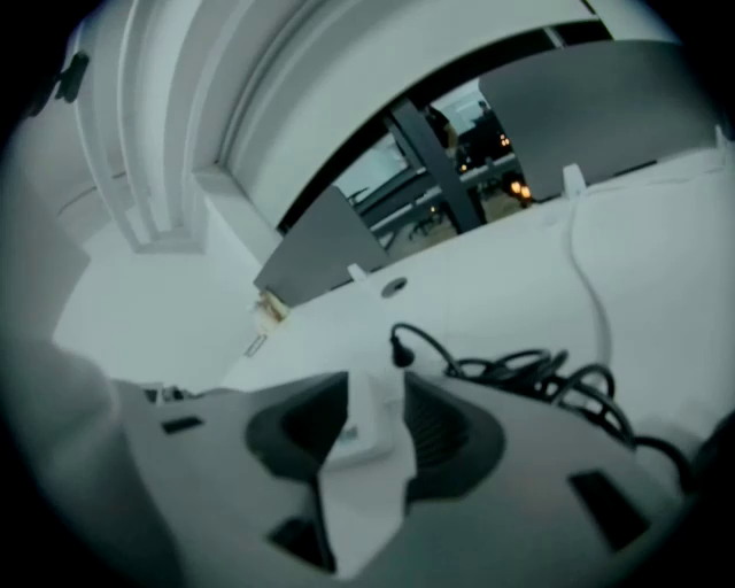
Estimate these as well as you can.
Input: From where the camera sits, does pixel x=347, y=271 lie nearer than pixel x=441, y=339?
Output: No
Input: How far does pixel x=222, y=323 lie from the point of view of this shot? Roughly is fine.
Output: Roughly 1.17 meters from the viewpoint.
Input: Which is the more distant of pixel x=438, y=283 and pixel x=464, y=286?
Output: Pixel x=438, y=283.
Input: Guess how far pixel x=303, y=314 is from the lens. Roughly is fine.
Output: Depth: 0.66 meters.
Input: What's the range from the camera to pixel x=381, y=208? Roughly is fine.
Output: It's roughly 0.70 meters from the lens.
